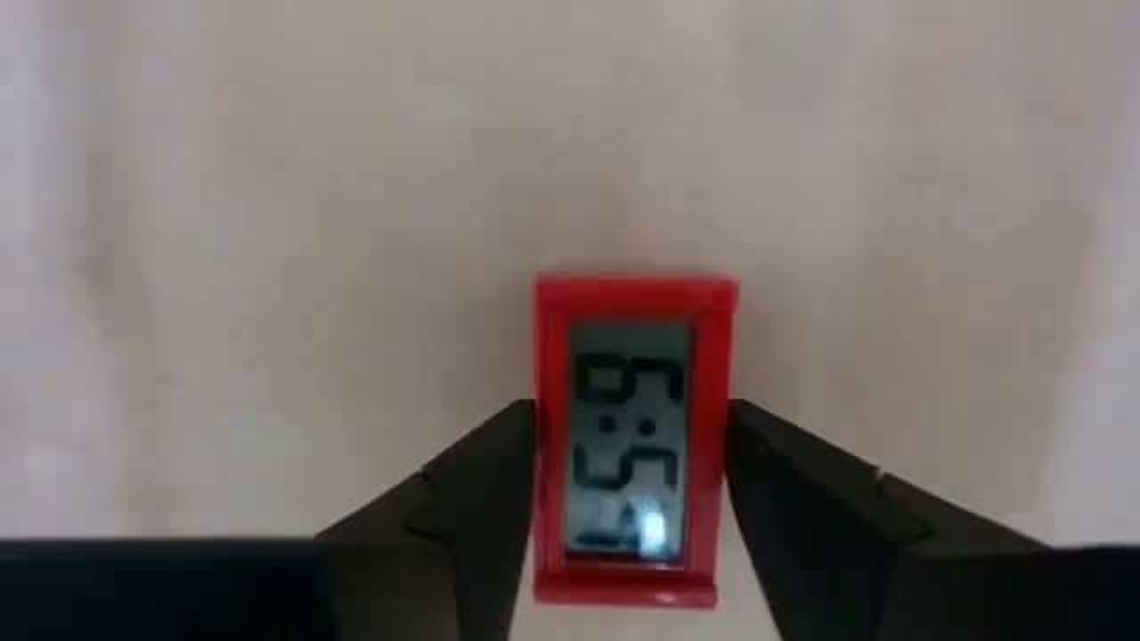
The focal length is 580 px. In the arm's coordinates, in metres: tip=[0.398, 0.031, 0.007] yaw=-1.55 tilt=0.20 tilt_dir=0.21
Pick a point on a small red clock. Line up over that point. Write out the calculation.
Small red clock: at (635, 431)
Going straight down, the gripper lands at: (628, 420)
Gap right in the picture ~ 0.001 m
Gap up in the picture ~ 0.001 m
Picture right, in the arm's axes = (cos(yaw), sin(yaw)) = (cos(-1.55), sin(-1.55)) = (0.021, -1.000)
Picture up, in the arm's axes = (-sin(yaw), cos(yaw)) = (1.000, 0.021)
Move = gap right * picture right + gap up * picture up = 0.001 * (0.021, -1.000) + 0.001 * (1.000, 0.021) = (0.001, -0.001) m
New position = tip + move = (0.398, 0.031) + (0.001, -0.001) = (0.399, 0.030) m
Distance to move = sqrt(0.001**2 + (-0.001)**2) = 0.001 m
Already lined up (within 0.02 m)? 0.001 < 0.02, so yes
